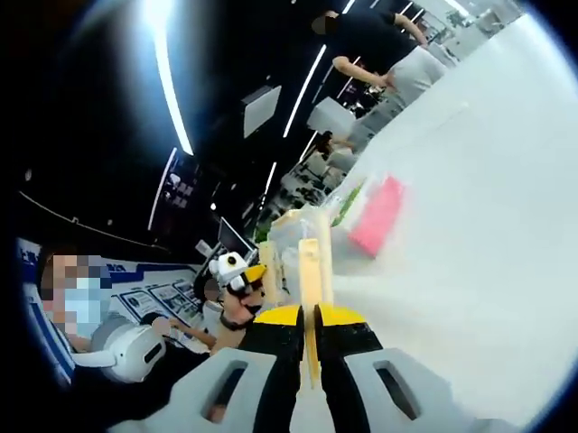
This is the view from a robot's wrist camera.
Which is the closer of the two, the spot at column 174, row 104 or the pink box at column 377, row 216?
the pink box at column 377, row 216
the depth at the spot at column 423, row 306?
0.135m
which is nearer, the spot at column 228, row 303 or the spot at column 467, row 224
the spot at column 467, row 224
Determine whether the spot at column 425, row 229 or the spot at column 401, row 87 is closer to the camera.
the spot at column 425, row 229
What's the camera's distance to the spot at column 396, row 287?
0.184m
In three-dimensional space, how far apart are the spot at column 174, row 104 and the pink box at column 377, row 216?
2.271m
